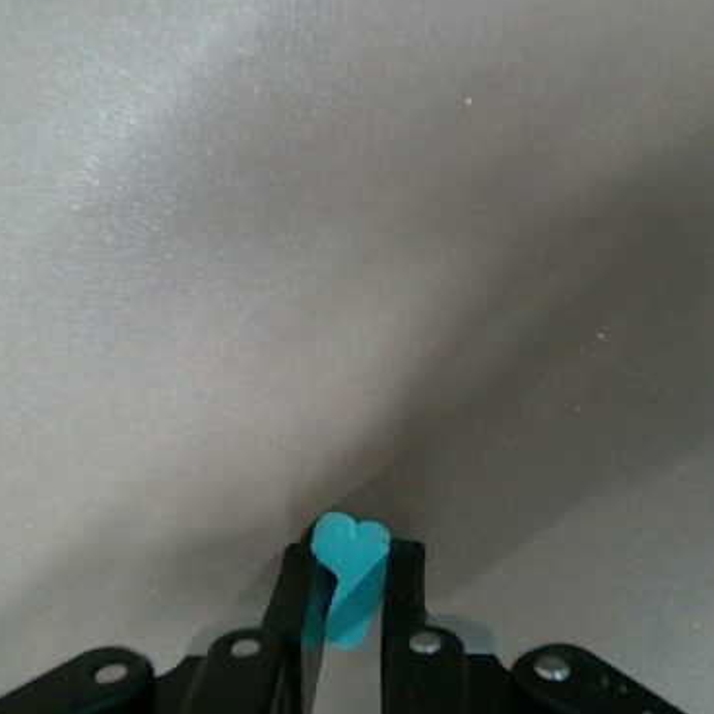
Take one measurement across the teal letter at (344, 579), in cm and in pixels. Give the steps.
Actual size: about 2.6 cm
Edge pixels: (333, 642), (355, 519)
Apparent size = sqrt((355 - 333)^2 + (642 - 519)^2) = 125 px
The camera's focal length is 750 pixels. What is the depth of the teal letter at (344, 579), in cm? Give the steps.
Depth = focal length * actual size / apparent size = 750 * 2.6 / 125 = 15.6 cm
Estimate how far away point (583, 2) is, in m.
0.138
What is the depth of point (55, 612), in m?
0.157
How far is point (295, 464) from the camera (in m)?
0.153
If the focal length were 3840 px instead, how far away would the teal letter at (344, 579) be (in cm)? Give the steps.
Depth = focal length * actual size / apparent size = 3840 * 2.6 / 125 = 79.9 cm
